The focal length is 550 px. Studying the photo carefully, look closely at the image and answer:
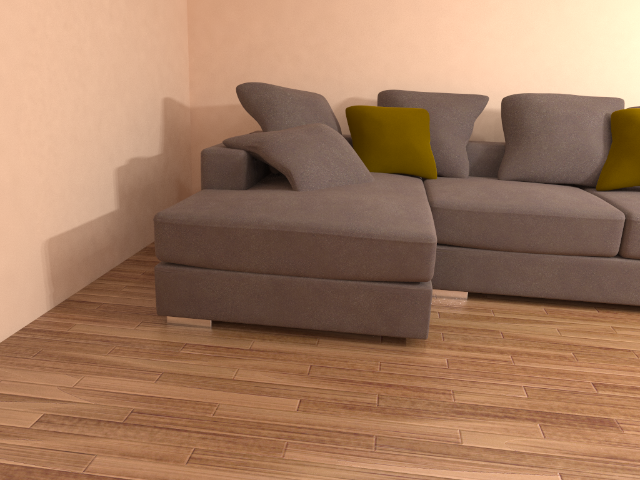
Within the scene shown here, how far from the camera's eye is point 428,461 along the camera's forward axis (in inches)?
69.1

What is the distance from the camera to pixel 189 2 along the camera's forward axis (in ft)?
13.8

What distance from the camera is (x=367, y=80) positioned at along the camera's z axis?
13.8 feet

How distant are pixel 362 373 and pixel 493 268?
1119mm

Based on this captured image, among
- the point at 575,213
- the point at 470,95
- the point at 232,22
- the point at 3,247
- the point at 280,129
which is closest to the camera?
the point at 3,247

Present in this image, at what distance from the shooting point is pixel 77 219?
294cm

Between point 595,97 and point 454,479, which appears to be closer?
point 454,479

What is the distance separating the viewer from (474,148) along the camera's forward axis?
3788mm

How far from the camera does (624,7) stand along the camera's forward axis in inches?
151

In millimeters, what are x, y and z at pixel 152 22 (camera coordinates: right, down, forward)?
(-1105, -1440, 3665)

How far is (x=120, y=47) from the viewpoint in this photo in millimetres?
3263

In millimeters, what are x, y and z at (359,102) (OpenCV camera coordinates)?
(304, -1052, 4252)

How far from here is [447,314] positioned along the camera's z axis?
2.87 m

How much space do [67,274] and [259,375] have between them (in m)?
1.31

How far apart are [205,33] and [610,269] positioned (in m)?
3.26

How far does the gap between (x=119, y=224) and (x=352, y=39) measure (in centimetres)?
217

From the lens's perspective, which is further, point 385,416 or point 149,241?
point 149,241

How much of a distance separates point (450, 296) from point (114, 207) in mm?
2044

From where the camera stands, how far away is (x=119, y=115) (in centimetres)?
331

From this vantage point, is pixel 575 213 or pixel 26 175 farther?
pixel 575 213

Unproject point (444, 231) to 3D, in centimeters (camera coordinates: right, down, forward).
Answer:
(66, -5, 296)

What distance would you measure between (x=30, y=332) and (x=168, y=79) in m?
2.16

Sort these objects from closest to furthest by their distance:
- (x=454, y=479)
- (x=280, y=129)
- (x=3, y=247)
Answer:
(x=454, y=479)
(x=3, y=247)
(x=280, y=129)
